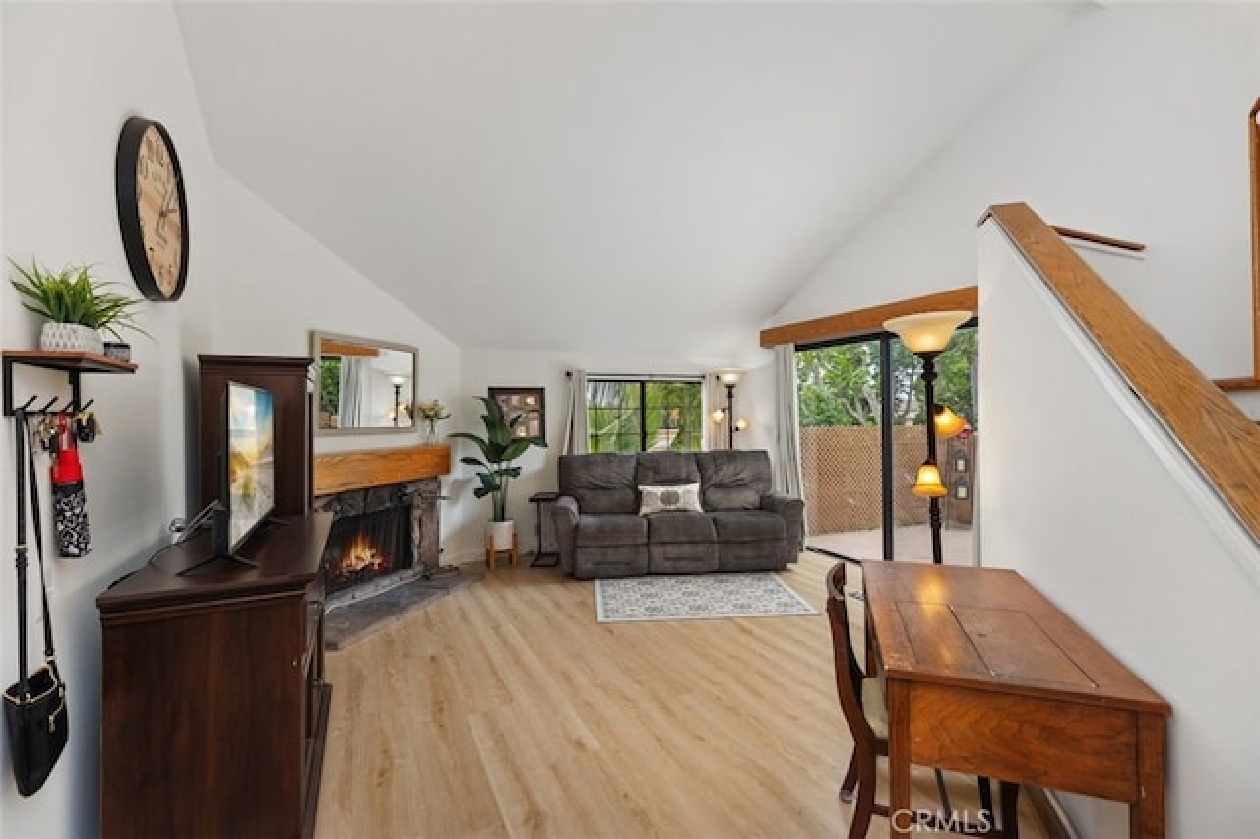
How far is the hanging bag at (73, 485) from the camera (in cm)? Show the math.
Opposite edges: (59, 414), (75, 559)
Physical span ≈ 34.7 cm
Span in pixels = sqrt((75 - 59)^2 + (559 - 414)^2) = 146 px
Focal length ≈ 500 px
Depth = focal length * physical span / span in pixels = 500 * 34.7 / 146 = 118.8 cm
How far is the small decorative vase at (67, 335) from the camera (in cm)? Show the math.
Opposite edges: (40, 336), (102, 341)
Physical span ≈ 13.9 cm
Span in pixels = sqrt((102 - 40)^2 + (341 - 336)^2) = 62 px
Depth = focal length * physical span / span in pixels = 500 * 13.9 / 62 = 112.1 cm
